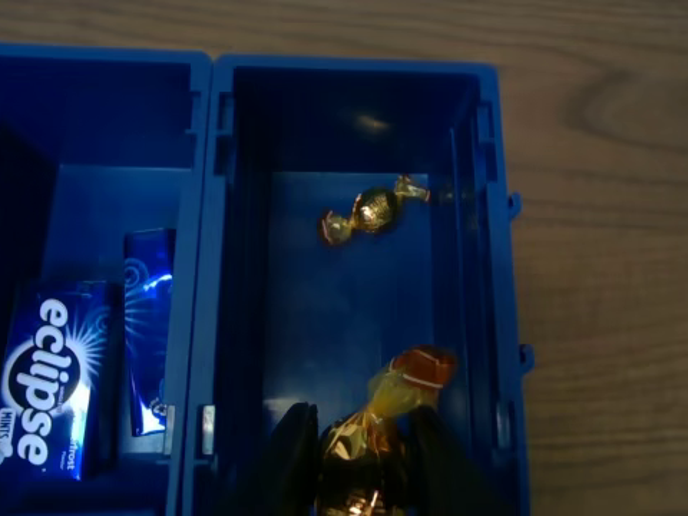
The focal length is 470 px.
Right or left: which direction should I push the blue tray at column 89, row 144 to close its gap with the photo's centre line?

right

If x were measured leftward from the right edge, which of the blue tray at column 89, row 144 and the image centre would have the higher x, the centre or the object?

the object

